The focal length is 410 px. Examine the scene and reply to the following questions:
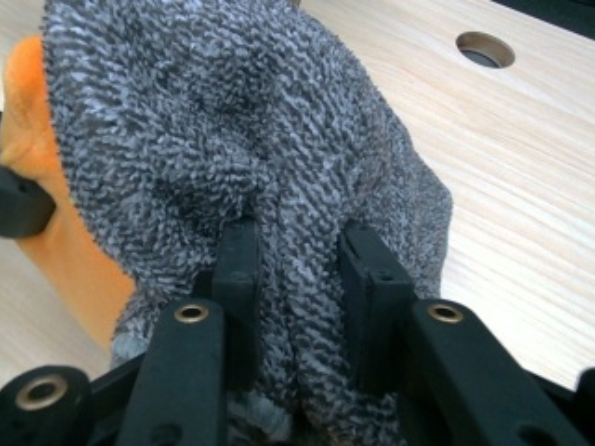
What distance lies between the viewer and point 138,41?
79 millimetres

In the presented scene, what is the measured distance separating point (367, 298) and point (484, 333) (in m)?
0.02

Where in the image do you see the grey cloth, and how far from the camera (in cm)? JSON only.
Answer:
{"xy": [220, 112], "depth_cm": 8.9}

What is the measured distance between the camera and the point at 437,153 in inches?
11.02

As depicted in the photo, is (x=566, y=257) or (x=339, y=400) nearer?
(x=339, y=400)

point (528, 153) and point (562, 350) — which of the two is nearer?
point (562, 350)

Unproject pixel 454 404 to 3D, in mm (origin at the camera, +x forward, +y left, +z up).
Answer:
(55, -20, -24)

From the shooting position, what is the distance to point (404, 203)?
12.9 centimetres

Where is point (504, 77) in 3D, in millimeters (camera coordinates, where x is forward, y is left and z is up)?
(340, -166, 118)

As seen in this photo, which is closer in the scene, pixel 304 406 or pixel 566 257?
pixel 304 406

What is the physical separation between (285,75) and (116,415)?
0.245ft

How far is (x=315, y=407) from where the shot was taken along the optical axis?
0.08 meters

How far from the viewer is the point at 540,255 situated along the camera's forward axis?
0.25m

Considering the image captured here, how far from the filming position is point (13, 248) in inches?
7.53

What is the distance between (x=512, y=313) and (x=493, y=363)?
18.4 cm

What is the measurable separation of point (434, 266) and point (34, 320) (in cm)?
17.4

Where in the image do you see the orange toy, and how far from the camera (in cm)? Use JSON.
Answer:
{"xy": [66, 251], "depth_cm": 11.5}

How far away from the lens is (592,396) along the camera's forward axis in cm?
6.1

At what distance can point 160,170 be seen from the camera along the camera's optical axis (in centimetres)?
7.9
